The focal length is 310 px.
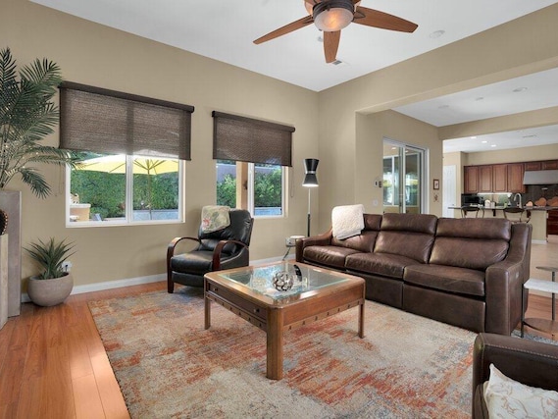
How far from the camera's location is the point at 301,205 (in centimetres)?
586

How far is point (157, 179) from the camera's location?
4259 mm

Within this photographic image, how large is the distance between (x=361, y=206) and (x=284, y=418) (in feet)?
10.8

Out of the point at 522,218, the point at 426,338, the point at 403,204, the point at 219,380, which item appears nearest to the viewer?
the point at 219,380

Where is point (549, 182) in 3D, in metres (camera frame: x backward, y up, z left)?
(-9.55, 0.82, -8.06)

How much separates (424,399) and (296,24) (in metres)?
2.95

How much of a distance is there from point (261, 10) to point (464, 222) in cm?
326

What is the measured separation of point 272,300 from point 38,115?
2742 millimetres

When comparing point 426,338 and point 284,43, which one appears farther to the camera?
point 284,43

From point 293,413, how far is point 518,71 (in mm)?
4404

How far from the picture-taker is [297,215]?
19.0 ft

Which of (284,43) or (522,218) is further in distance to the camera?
(522,218)

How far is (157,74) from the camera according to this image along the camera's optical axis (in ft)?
13.4

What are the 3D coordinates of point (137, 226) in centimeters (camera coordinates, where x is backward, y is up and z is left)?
(-397, -22, 187)

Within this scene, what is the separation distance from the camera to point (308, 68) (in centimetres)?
499

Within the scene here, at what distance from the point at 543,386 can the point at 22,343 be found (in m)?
3.22

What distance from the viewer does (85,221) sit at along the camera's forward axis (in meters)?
3.69

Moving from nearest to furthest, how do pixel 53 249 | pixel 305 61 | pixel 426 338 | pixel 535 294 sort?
pixel 426 338 → pixel 53 249 → pixel 535 294 → pixel 305 61

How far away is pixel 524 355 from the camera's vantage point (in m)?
1.21

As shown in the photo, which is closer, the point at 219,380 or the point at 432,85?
the point at 219,380

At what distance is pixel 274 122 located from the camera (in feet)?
17.7

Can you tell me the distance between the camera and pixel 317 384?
1906 mm

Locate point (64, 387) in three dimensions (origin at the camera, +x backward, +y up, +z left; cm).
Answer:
(-182, -108, 131)
